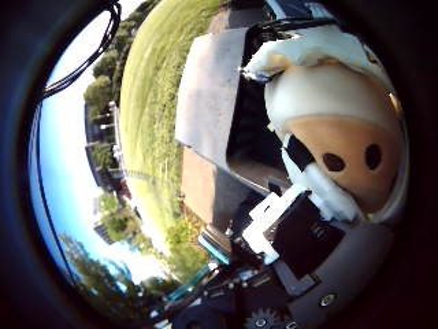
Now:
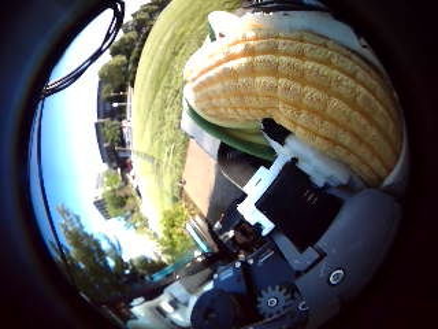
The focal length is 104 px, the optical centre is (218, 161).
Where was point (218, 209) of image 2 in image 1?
[223, 218]
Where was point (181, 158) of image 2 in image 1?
[177, 171]
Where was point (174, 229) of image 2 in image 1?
[181, 245]
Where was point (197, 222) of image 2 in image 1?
[210, 231]
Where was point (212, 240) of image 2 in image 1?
[230, 247]
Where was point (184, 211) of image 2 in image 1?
[188, 226]
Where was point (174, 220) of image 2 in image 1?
[179, 235]
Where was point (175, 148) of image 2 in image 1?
[170, 163]
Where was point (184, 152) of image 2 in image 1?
[179, 165]
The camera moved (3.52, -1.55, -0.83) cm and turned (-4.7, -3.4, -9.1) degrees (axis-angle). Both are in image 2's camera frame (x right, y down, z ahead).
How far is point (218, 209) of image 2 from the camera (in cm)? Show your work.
Same point in image 1: (223, 218)
Lens distortion: too large to triangulate
Depth ≈ 148.7 cm
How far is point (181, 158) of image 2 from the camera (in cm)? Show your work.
Same point in image 1: (177, 171)
Lens distortion: small
With the camera's turn undone = (177, 171) rotated by (4.7, 3.4, 9.1) degrees = (184, 156)
Disparity in x = 184 - 181 = 3 px, too small to triangulate
Depth ≈ 186.4 cm
